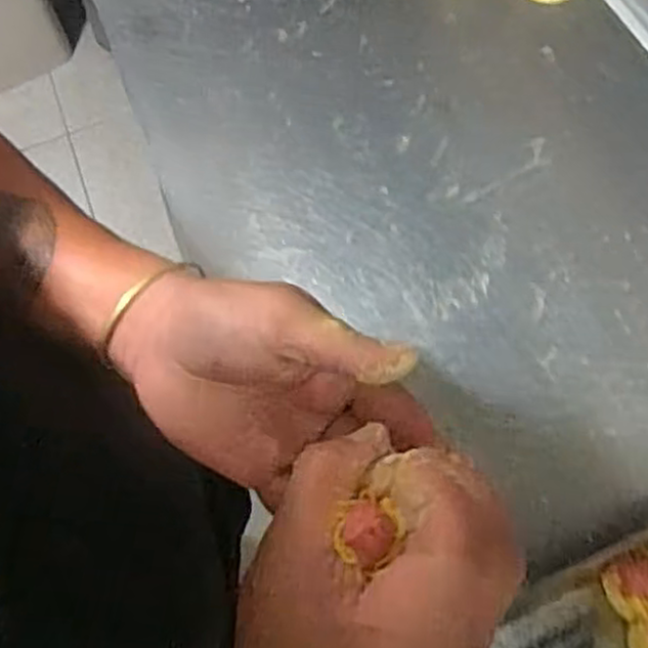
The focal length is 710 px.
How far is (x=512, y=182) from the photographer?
0.620 metres

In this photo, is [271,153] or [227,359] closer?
[227,359]

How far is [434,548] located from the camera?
256mm

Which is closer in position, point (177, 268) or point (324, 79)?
point (177, 268)

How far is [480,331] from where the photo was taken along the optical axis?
583mm

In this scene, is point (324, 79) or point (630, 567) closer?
point (630, 567)

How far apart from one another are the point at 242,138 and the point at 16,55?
1223mm

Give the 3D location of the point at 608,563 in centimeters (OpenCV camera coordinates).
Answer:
(18.2, 14.7, 50.6)

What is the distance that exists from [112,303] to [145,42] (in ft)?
1.356

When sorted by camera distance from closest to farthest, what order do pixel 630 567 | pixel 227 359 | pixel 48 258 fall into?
pixel 227 359 < pixel 48 258 < pixel 630 567

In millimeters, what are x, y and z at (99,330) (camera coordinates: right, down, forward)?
(-110, 1, 353)

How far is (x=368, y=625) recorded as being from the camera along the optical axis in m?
0.262

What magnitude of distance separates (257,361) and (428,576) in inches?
4.35

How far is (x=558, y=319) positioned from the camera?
1.924ft

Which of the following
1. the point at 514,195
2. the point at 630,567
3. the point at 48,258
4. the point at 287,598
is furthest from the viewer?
the point at 514,195

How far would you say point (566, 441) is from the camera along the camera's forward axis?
1.835ft

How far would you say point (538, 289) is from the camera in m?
0.593

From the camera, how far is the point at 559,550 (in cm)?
50.0

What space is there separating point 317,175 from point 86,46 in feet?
3.891

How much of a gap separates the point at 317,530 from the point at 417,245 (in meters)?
0.355

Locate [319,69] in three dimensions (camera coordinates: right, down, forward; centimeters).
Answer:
(-0.4, -24.6, 65.0)

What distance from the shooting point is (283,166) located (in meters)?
0.623

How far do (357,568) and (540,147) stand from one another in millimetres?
463
